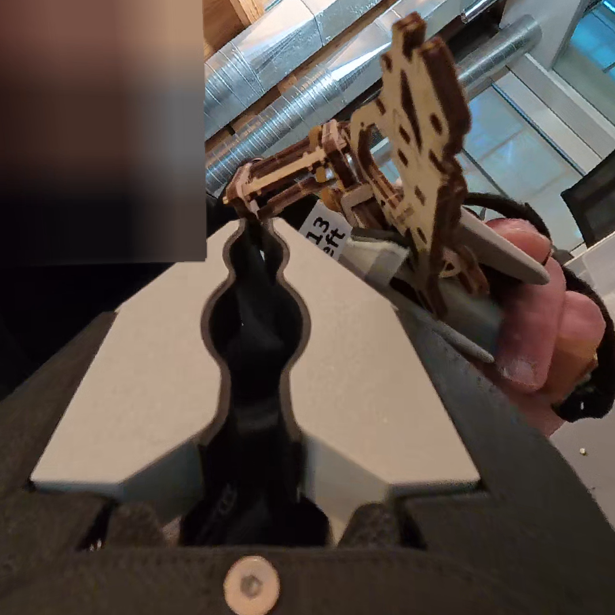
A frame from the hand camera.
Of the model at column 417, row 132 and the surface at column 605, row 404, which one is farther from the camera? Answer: The surface at column 605, row 404 is further away.
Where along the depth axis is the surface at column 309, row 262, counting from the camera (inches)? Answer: 4.3 in.
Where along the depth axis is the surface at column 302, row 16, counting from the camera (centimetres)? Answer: I'd estimate 286.5 cm.
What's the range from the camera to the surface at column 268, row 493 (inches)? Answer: I'd say 11.6 in.
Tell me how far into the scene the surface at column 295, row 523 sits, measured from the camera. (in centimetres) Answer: It's 28.8 cm away.
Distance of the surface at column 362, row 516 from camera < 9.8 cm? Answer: Yep
